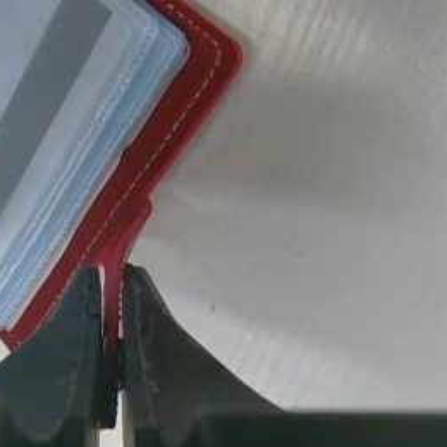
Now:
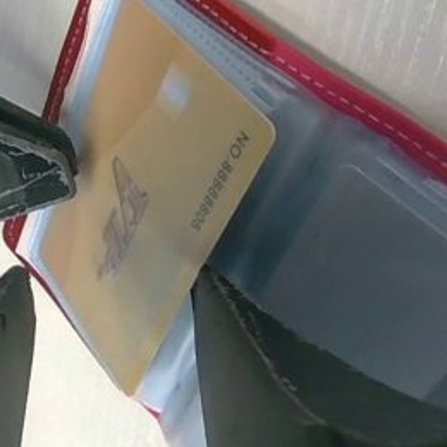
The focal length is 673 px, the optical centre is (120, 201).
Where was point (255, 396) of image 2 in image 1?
on the gripper
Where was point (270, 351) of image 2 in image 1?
on the gripper
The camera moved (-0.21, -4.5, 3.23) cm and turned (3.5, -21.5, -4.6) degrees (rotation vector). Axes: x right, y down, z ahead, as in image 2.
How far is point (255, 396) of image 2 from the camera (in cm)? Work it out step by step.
Match in image 1: it moves with the camera, so can't triangulate
Depth by eye: about 8.6 cm
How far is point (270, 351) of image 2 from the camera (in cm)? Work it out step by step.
Match in image 1: it moves with the camera, so can't triangulate
Depth by eye: about 9.4 cm
